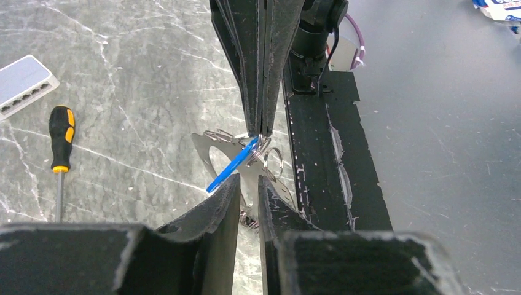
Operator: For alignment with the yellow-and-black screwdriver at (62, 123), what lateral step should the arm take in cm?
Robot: Left: 27.4 cm.
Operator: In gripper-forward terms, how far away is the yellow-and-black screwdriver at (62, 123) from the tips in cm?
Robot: ~17.8 cm.
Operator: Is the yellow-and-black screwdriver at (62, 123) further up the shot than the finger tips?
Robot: Yes.
